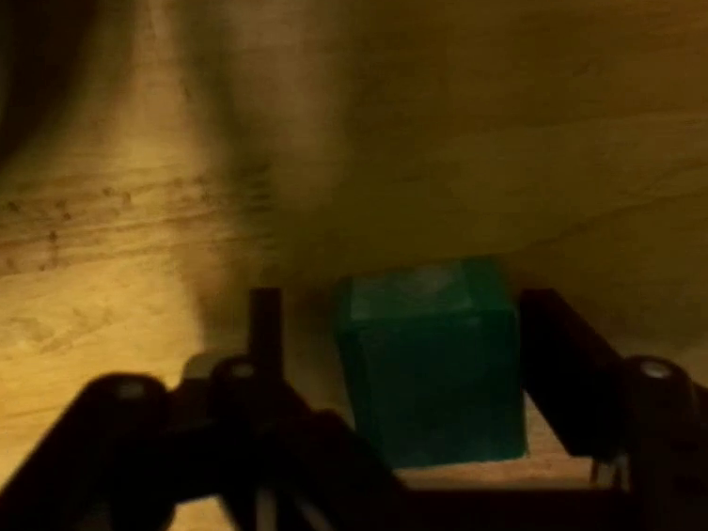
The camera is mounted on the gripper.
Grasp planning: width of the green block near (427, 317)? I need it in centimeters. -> 3.7 centimetres.
